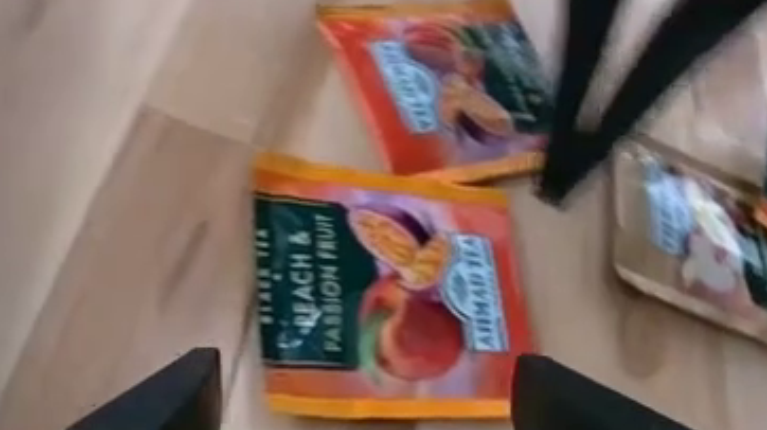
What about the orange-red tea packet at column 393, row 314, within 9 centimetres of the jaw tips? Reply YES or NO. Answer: YES
